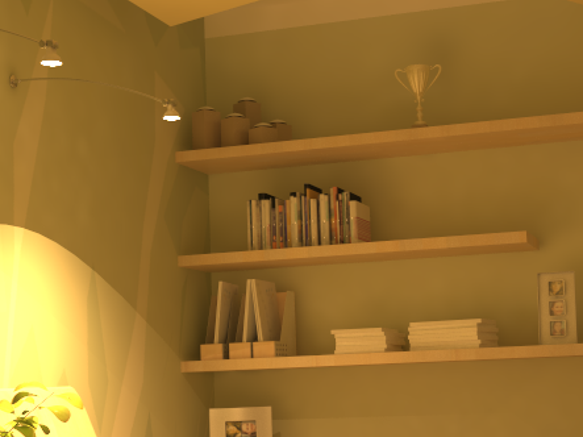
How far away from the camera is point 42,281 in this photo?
3582 mm

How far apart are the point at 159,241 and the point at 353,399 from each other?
3.13 feet

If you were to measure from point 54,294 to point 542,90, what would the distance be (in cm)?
195

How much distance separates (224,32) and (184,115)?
1.44 ft

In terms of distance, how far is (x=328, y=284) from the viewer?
4564 millimetres

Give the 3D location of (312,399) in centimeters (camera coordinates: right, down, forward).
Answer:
(8, 71, 453)

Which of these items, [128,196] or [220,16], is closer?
[128,196]

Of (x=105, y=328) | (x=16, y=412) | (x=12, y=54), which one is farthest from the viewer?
(x=105, y=328)

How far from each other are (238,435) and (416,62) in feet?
5.20

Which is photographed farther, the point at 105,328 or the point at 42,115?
the point at 105,328

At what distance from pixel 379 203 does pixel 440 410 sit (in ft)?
2.73

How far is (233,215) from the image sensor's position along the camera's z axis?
4.74 m

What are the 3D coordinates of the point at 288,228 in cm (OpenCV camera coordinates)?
(-1, 4, 441)

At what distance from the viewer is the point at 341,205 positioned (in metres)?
4.35

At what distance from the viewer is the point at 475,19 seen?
4490mm

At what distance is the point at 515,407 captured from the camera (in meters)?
4.25

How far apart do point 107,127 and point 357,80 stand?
1.08 m

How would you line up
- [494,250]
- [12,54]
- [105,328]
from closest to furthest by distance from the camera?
[12,54], [105,328], [494,250]

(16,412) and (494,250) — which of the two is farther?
(494,250)

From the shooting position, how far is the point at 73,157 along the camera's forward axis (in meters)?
3.81

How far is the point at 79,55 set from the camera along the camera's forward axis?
391 centimetres

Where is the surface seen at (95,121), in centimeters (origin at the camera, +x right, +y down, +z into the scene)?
(-65, -32, 397)

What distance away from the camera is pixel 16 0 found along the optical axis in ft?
11.8
